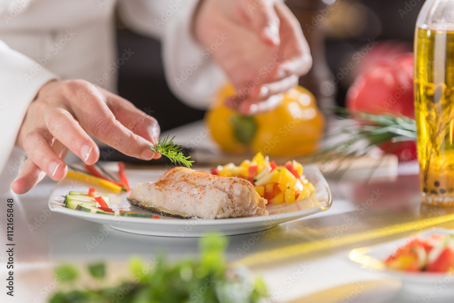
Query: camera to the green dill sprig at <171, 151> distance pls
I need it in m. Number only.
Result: 0.609
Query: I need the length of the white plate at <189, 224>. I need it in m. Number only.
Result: 0.221
